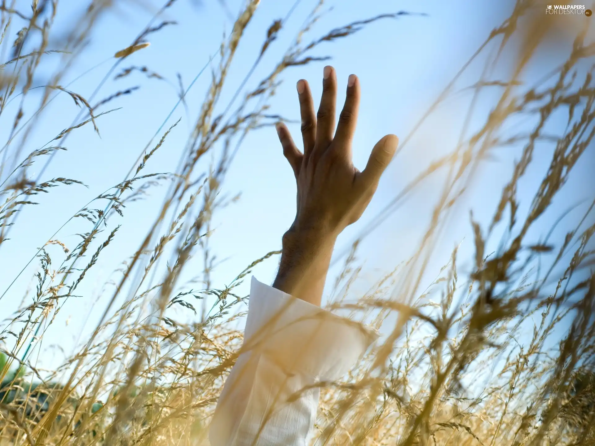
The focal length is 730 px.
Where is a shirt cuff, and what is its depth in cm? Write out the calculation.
Pixel: (302, 334)
Edge pixels: (249, 312), (359, 357)
Apparent size = √((359 - 249)² + (357 - 312)²) = 119 px
True size ≈ 13.5 cm
Depth = focal length · true size / apparent size = 730 · 13.5 / 119 = 82.8 cm
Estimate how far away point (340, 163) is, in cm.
101.3
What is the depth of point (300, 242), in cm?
95.8
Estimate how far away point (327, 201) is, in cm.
98.4
